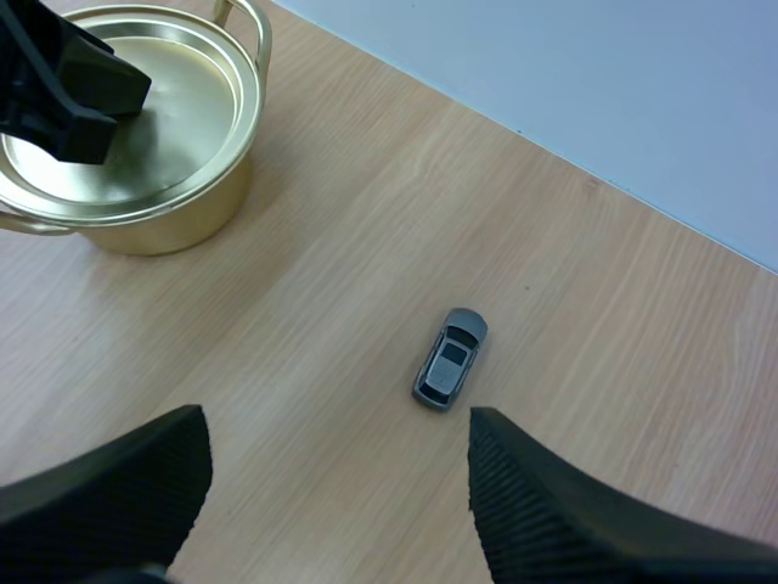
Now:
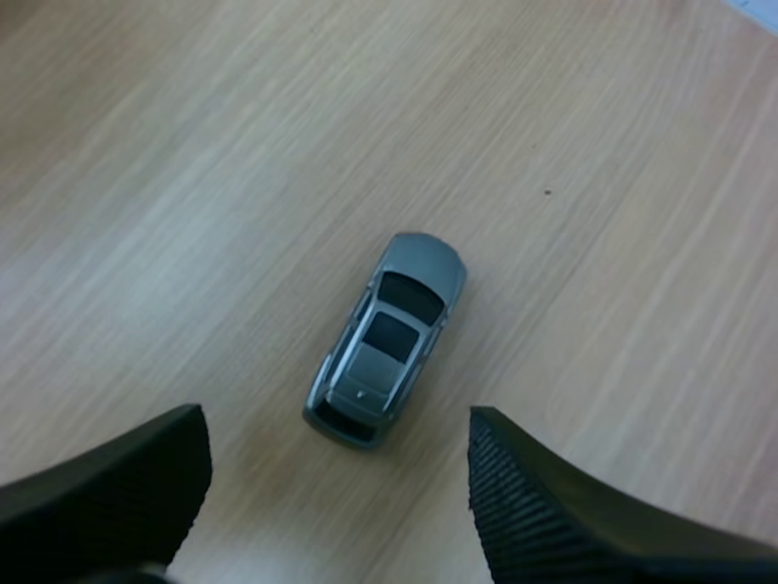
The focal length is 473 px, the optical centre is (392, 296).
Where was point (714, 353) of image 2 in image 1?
[621, 369]
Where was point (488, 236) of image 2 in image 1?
[497, 310]
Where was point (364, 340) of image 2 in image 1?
[441, 354]
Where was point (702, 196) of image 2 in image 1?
[610, 288]
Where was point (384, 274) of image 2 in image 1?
[448, 327]
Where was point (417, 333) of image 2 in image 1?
[466, 353]
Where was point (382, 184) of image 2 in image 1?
[442, 285]
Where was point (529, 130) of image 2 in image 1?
[516, 257]
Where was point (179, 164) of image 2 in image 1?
[340, 276]
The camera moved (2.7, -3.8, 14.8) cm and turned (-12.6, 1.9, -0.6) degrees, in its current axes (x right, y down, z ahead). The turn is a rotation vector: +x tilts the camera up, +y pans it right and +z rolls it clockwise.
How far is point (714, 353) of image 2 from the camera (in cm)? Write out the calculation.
Same point in image 1: (621, 369)
Lens distortion: small
Corrected for the turn = (621, 369) rotated by (12.6, -1.9, 0.6) degrees = (600, 266)
Parallax in x = 600 - 714 = -114 px
Pixels from centre = 600 - 392 = 208 px
Depth = (focal length × move right - pixels from centre × move ahead) / parallax = (473 × 2.7 - 208 × 14.8) / (-114) = (1277.1 - 3078.4) / (-114) = -1801.3 / (-114) = 15.8 cm
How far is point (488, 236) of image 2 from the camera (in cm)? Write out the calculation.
Same point in image 1: (497, 310)
Lens distortion: small
Corrected for the turn = (497, 310) rotated by (12.6, -1.9, 0.6) degrees = (483, 206)
Parallax in y = 206 - 236 = -30 px
Pixels from centre = 206 - 296 = -90 px
Depth = (focal length × move down - pixels from centre × move ahead) / parallax = (473 × (-3.8) - (-90) × 14.8) / (-30) = (-1797.4 - (-1332)) / (-30) = -465.4 / (-30) = 15.5 cm
